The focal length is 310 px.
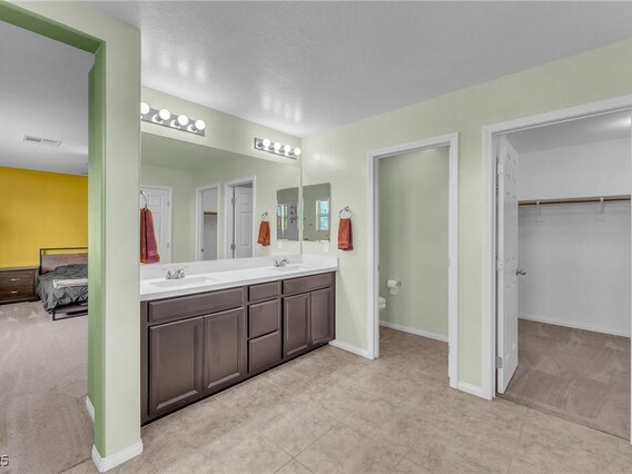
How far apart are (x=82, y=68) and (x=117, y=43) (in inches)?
32.3

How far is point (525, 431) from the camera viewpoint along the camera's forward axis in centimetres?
205

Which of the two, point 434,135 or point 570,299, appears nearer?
point 434,135

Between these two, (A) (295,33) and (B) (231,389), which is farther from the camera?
(B) (231,389)

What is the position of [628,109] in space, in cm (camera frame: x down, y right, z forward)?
(-78, 191, 198)

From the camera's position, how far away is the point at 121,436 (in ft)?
5.47

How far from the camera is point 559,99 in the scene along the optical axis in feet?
7.11

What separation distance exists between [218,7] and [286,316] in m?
2.38

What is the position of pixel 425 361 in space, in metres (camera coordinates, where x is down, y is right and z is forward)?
(1.23, 1.08, 3.11)

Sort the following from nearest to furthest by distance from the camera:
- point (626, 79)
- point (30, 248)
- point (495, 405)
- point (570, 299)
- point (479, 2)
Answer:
point (479, 2) < point (626, 79) < point (495, 405) < point (570, 299) < point (30, 248)

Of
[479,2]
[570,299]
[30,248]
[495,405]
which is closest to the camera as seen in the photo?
[479,2]

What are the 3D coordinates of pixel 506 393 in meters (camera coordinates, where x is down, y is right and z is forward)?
(1.24, 1.50, 2.51)

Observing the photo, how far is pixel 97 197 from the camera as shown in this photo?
68.0 inches

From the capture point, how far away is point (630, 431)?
201cm

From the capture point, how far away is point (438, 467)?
1.71 m

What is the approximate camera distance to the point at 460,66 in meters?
2.21

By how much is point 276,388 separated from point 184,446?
83 cm

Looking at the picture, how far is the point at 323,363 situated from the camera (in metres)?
3.00

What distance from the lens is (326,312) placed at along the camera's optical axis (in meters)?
3.37

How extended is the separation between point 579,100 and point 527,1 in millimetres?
865

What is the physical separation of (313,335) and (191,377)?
134 cm

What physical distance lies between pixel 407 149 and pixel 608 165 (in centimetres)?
297

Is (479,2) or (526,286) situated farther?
(526,286)
